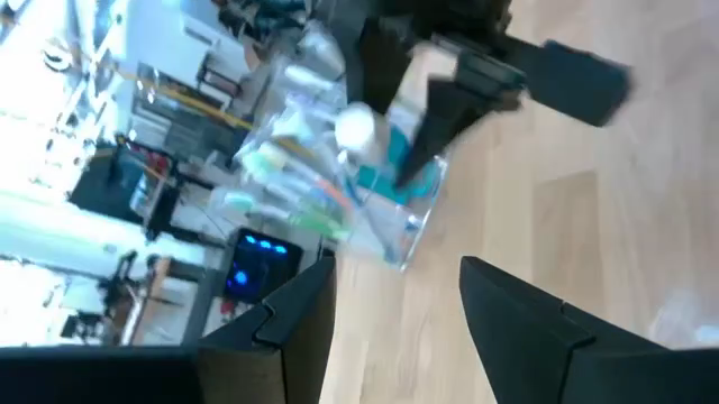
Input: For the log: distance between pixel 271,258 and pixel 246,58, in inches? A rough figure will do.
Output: 146 inches
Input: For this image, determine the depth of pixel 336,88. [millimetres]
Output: 374 millimetres
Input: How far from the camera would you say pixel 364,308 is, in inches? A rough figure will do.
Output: 17 inches
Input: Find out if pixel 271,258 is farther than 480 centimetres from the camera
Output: No
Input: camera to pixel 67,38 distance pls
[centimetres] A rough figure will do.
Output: 364 centimetres
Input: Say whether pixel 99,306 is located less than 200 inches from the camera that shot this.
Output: Yes
